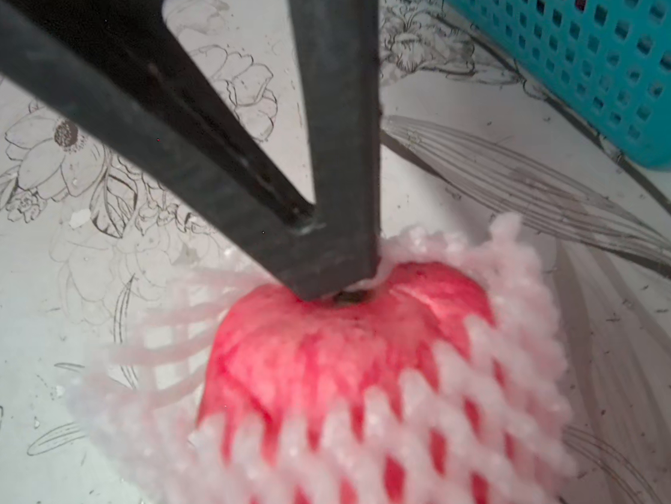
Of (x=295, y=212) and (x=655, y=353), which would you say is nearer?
(x=295, y=212)

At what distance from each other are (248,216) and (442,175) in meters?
0.158

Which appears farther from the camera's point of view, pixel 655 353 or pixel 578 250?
pixel 578 250

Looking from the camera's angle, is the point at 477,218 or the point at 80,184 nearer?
the point at 477,218

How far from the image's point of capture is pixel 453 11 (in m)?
0.260

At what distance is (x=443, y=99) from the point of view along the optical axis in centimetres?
22.9

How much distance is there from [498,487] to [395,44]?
253 mm

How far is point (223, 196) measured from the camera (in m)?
0.067

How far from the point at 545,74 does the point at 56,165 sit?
0.281 metres

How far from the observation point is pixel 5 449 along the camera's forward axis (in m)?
0.181

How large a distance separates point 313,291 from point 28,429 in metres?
0.177

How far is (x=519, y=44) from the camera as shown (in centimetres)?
21.2

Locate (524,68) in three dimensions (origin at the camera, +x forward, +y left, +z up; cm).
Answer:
(22.8, -11.0, 9.9)

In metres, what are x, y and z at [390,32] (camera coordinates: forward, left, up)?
(0.262, -0.037, 0.132)

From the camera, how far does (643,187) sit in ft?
0.601

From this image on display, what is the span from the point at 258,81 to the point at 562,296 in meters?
0.208

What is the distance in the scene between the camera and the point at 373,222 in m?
0.069

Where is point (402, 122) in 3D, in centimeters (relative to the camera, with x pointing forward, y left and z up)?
(22.6, -3.8, 6.7)

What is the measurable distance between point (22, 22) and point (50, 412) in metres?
0.180

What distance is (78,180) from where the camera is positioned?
0.805 ft

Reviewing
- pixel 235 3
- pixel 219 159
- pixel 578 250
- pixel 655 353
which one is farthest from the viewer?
pixel 235 3

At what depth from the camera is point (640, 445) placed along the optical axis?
13.8 centimetres

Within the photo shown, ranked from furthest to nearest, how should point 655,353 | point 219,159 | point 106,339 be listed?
point 106,339, point 655,353, point 219,159
